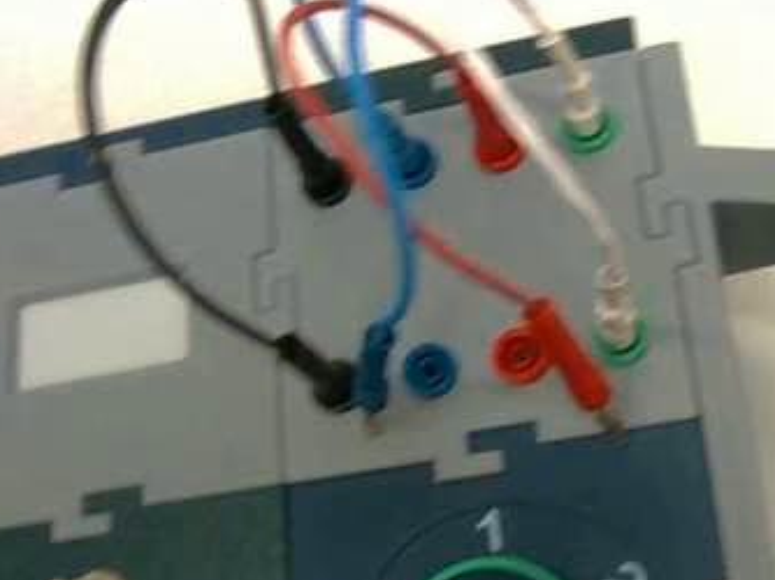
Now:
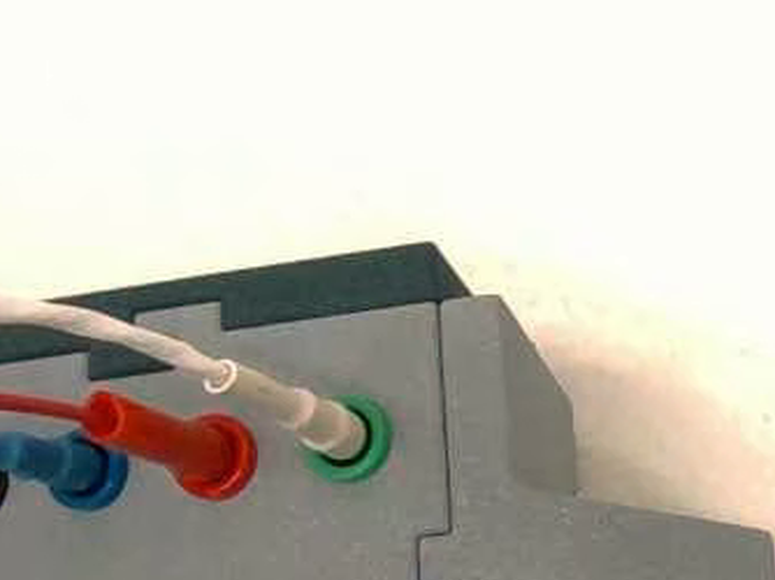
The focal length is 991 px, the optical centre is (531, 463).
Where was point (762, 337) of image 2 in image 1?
out of view
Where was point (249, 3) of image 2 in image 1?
out of view
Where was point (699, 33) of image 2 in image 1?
out of view
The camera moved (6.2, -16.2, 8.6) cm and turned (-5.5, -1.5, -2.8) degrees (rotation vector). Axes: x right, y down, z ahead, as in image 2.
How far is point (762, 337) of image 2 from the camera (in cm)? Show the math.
Same point in image 1: out of view, so can't triangulate
Estimated depth ≈ 23.5 cm
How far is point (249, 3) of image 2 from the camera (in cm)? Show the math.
Same point in image 1: out of view, so can't triangulate
Estimated depth ≈ 27.9 cm
